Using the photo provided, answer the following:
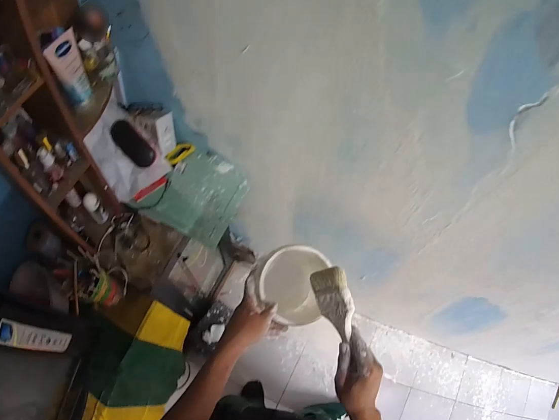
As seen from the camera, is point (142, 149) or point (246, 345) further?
point (142, 149)

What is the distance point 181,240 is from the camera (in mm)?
743

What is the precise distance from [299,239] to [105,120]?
0.712m

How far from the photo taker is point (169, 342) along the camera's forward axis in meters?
0.863

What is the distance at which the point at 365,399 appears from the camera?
0.381 meters

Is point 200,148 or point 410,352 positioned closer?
point 200,148

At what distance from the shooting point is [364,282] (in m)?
1.108

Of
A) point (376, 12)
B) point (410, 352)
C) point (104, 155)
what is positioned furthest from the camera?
point (410, 352)

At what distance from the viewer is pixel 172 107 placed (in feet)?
2.460

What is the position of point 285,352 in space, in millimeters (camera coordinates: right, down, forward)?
(20, 642, 1311)

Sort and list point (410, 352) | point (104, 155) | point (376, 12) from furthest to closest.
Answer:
point (410, 352), point (104, 155), point (376, 12)

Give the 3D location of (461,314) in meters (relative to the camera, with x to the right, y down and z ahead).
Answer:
(0.693, 0.396, 1.003)

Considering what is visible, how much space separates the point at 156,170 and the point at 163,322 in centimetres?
41.0

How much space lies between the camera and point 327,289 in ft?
1.439

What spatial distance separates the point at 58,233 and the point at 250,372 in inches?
38.13

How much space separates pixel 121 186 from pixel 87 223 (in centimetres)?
13.7

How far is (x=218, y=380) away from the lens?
0.393 metres

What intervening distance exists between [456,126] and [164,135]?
672 millimetres

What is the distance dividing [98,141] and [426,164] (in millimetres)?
803

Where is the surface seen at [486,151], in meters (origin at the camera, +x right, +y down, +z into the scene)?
(0.360, -0.108, 0.456)

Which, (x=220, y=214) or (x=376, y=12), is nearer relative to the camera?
(x=376, y=12)

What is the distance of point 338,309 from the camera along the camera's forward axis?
425mm

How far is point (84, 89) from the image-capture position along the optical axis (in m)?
0.494
